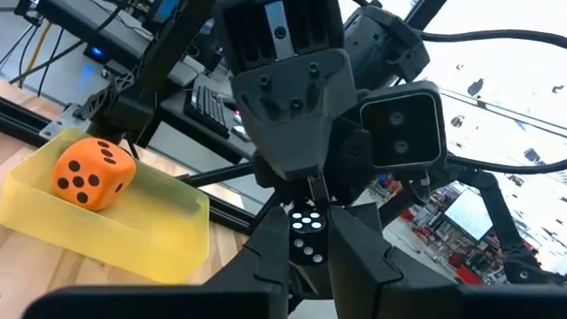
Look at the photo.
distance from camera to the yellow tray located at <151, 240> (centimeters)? 40 cm
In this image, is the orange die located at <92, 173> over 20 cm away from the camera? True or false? true
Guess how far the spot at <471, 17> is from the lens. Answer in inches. 148 in
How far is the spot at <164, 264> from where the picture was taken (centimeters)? 42 cm
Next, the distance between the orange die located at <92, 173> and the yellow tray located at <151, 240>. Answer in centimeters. 13 cm
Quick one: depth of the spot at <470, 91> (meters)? 3.94 m
